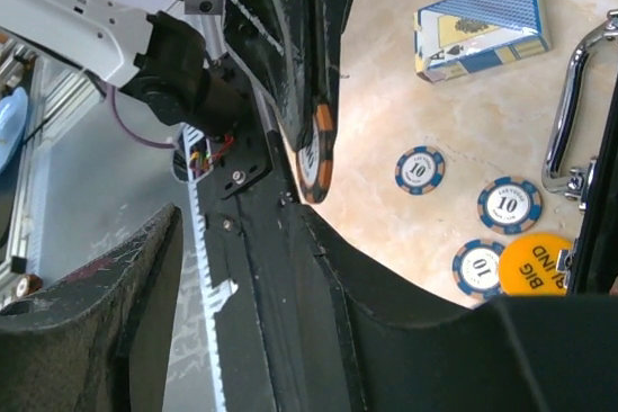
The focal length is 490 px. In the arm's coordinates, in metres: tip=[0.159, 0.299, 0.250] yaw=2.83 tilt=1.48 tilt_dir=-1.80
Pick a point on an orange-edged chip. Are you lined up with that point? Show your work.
Orange-edged chip: pixel (318, 160)
Where the gripper would land if lowered vertically: (493, 339)
Error right in the image ≈ 0.018 m (as if seen from straight overhead; perspective puts the point's pixel left of the landing spot)
Error up in the image ≈ 0.020 m
Image right, in the arm's axes = (cos(yaw), sin(yaw)) = (cos(2.83), sin(2.83)) = (-0.952, 0.307)
Image up, in the arm's axes = (-sin(yaw), cos(yaw)) = (-0.307, -0.952)
Move = error right × image right + error up × image up = 0.018 × (-0.952, 0.307) + 0.020 × (-0.307, -0.952) = (-0.023, -0.014) m
Target = tip + move = (0.159, 0.299) + (-0.023, -0.014) = (0.136, 0.285) m
Distance to move = √((-0.023)² + (-0.014)²) = 0.027 m
Lined up (within 0.02 m)? 0.027 ≥ 0.02, so no
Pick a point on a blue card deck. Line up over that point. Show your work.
Blue card deck: pixel (480, 25)
Where the gripper would land if lowered vertically: (493, 339)
Error right in the image ≈ 0.057 m (as if seen from straight overhead; perspective puts the point's pixel left of the landing spot)
Error up in the image ≈ 0.213 m
Image right, in the arm's axes = (cos(yaw), sin(yaw)) = (cos(2.83), sin(2.83)) = (-0.952, 0.307)
Image up, in the arm's axes = (-sin(yaw), cos(yaw)) = (-0.307, -0.952)
Move = error right × image right + error up × image up = 0.057 × (-0.952, 0.307) + 0.213 × (-0.307, -0.952) = (-0.120, -0.185) m
Target = tip + move = (0.159, 0.299) + (-0.120, -0.185) = (0.039, 0.114) m
Distance to move = √((-0.120)² + (-0.185)²) = 0.221 m
Lined up already (within 0.02 m)? 0.221 ≥ 0.02, so no
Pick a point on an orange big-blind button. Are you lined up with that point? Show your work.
Orange big-blind button: pixel (537, 262)
Where the gripper would land if lowered vertically: (493, 339)
Error right in the image ≈ 0.040 m
Error up in the image ≈ 0.037 m
Image right, in the arm's axes = (cos(yaw), sin(yaw)) = (cos(2.83), sin(2.83)) = (-0.952, 0.307)
Image up, in the arm's axes = (-sin(yaw), cos(yaw)) = (-0.307, -0.952)
Move = error right × image right + error up × image up = 0.040 × (-0.952, 0.307) + 0.037 × (-0.307, -0.952) = (-0.049, -0.023) m
Target = tip + move = (0.159, 0.299) + (-0.049, -0.023) = (0.110, 0.276) m
Distance to move = √((-0.049)² + (-0.023)²) = 0.054 m
Lined up (within 0.02 m)? 0.054 ≥ 0.02, so no
